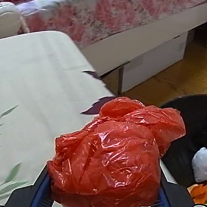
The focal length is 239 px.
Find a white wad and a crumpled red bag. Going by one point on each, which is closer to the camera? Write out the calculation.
White wad: at (204, 163), depth ~ 37.4 cm
Crumpled red bag: at (111, 165), depth ~ 9.3 cm
Compare the depths: 9.3 < 37.4
Closer to the camera: crumpled red bag
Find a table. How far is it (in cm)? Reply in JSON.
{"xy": [5, 64], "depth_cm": 31.0}
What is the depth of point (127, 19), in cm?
91.4
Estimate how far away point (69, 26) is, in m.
0.722
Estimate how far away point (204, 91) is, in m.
1.329
